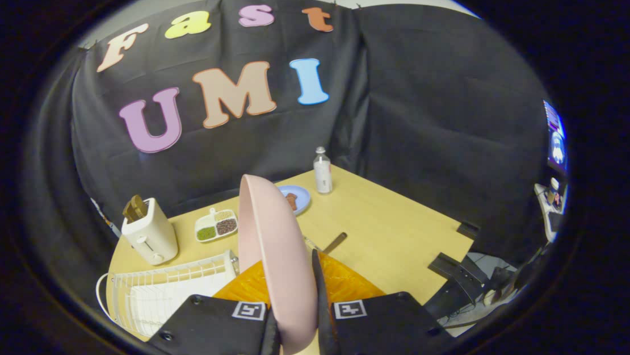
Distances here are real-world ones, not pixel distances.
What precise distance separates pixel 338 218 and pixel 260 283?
0.496m

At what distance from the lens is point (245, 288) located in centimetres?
8.0

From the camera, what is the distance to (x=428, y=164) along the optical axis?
37.57 inches

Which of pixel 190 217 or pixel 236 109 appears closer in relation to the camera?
pixel 190 217

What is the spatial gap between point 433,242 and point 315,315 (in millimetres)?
484

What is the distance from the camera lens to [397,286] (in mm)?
308

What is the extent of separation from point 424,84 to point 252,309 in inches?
46.96

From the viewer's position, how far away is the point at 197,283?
0.319m

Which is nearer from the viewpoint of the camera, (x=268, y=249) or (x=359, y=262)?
(x=268, y=249)

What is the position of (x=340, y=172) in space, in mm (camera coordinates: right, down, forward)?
(125, -28, 887)

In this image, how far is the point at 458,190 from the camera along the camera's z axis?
82.7 centimetres

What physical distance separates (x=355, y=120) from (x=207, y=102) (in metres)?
0.864

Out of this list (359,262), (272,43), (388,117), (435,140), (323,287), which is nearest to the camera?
(323,287)

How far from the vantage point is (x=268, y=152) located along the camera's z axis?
939mm

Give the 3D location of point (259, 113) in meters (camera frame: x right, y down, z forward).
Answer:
(-0.267, -0.362, 0.838)

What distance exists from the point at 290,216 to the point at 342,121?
108.2 cm

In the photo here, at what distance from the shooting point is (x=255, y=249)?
21.5 cm

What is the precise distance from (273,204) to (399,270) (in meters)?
0.401

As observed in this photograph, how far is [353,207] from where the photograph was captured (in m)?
0.615

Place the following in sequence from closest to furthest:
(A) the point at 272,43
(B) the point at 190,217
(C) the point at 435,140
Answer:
(B) the point at 190,217, (A) the point at 272,43, (C) the point at 435,140

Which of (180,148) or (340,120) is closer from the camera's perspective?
(180,148)

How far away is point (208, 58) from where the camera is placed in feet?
1.889

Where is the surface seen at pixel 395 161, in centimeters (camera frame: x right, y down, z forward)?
(53.0, -12.1, 114.2)
